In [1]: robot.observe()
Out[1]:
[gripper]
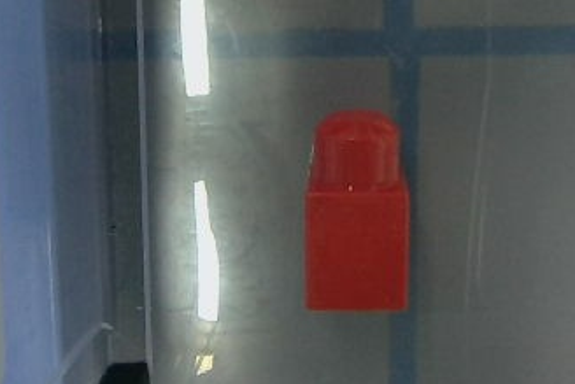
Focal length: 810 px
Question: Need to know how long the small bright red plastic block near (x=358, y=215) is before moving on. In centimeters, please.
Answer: 6.2 cm

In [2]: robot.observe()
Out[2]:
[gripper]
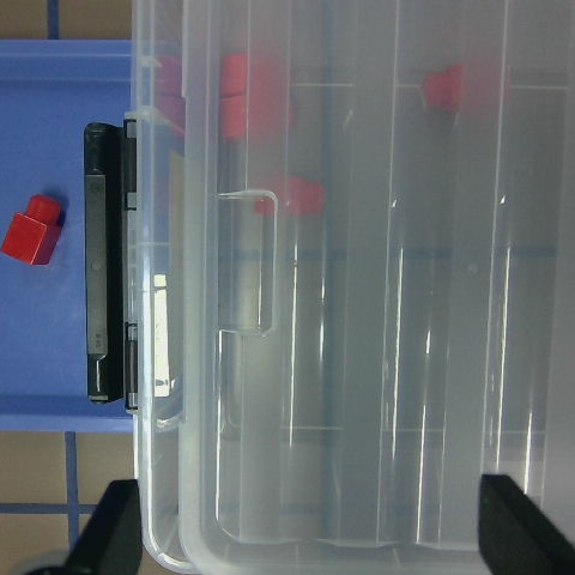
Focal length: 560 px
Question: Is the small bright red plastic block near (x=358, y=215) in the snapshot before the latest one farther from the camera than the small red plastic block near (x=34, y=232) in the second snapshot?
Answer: Nope

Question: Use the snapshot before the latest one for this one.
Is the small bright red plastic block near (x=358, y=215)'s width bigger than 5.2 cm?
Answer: Nope

